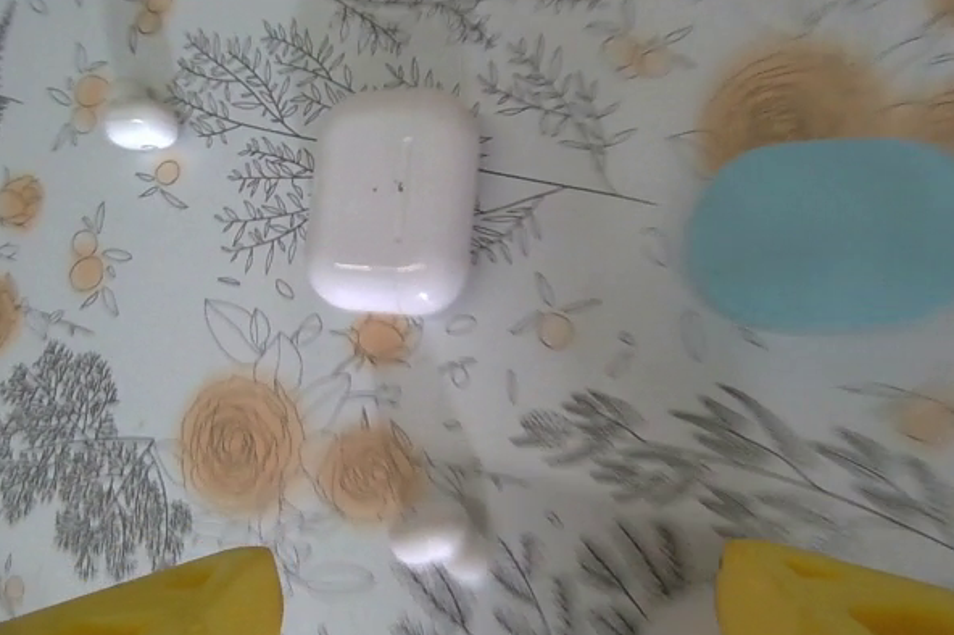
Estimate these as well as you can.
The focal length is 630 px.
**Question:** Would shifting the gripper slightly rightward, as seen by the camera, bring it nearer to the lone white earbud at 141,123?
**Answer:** no

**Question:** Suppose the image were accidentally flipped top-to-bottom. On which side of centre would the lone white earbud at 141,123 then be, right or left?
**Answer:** left

